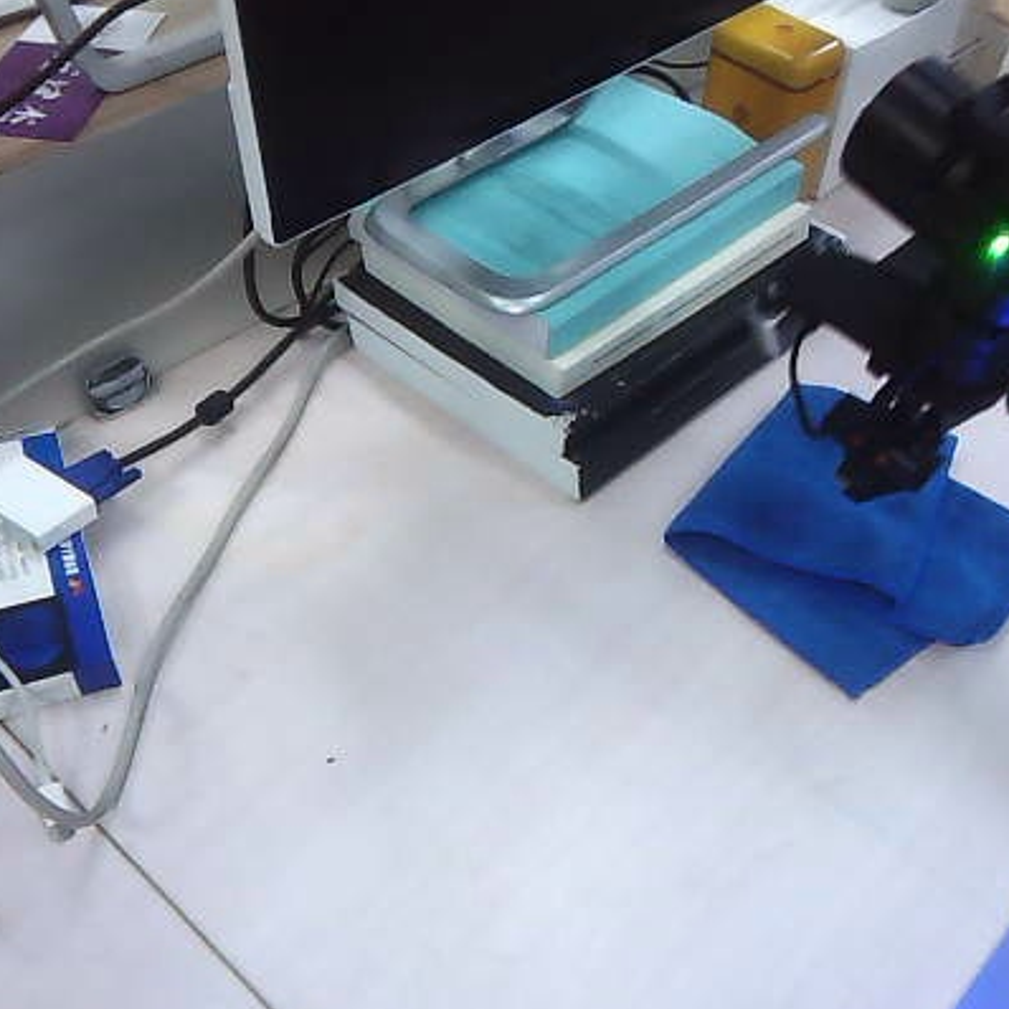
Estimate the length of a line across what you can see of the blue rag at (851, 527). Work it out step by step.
True size ~ 18.7 cm
Endpoints: (748, 436), (980, 641)
Size in pixels = sqrt((980 - 748)**2 + (641 - 436)**2) = 310 px
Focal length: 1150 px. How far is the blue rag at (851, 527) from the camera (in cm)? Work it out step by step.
Depth = focal length * true size / size in pixels = 1150 * 18.7 / 310 = 69.4 cm
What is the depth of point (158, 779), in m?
0.570
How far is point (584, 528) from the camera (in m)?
0.691
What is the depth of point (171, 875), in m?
0.537
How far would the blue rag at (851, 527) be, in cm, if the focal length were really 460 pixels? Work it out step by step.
Depth = focal length * true size / size in pixels = 460 * 18.7 / 310 = 27.7 cm
